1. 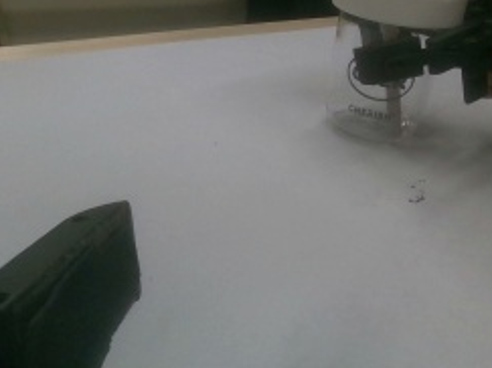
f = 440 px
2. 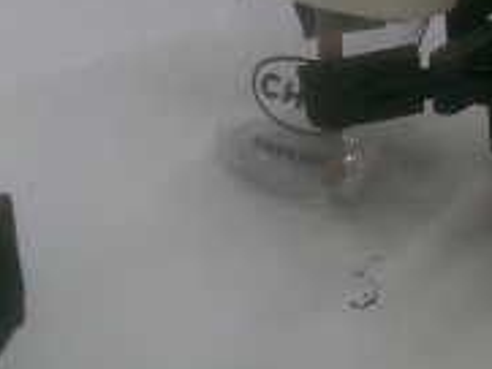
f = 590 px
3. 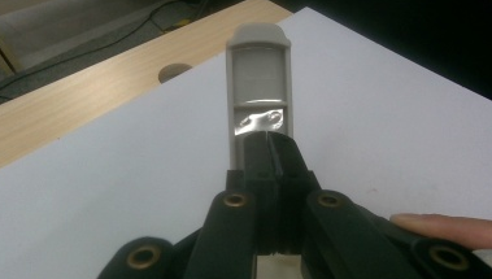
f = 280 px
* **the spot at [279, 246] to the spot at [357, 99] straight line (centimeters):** 29.4
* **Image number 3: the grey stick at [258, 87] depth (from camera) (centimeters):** 14.1
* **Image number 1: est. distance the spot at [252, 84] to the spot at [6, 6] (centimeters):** 124.7
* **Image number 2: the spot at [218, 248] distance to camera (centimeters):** 21.7
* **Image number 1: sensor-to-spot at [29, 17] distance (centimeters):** 138.6
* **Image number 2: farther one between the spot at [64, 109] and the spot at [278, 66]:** spot at [64, 109]
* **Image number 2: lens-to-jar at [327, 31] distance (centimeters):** 18.9
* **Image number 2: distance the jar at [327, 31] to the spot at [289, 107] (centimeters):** 3.4
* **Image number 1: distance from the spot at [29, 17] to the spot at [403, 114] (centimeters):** 140.6
